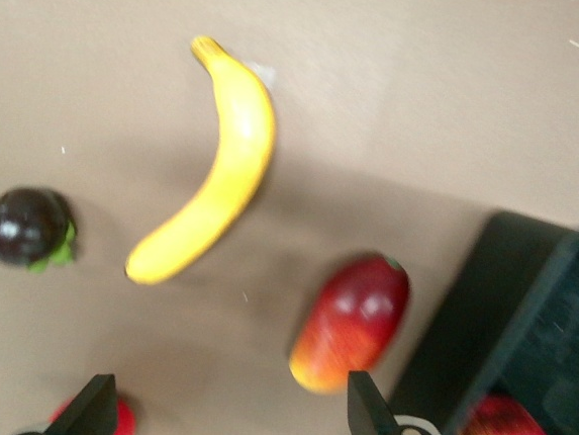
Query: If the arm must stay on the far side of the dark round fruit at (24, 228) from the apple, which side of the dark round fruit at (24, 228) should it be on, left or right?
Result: Left.
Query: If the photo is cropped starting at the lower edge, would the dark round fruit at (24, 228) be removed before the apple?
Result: No.
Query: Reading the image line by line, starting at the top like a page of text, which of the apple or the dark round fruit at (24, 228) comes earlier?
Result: The dark round fruit.
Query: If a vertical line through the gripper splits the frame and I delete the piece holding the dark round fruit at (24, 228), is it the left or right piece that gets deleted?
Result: Left.
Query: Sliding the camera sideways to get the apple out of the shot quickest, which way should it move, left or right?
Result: Left.
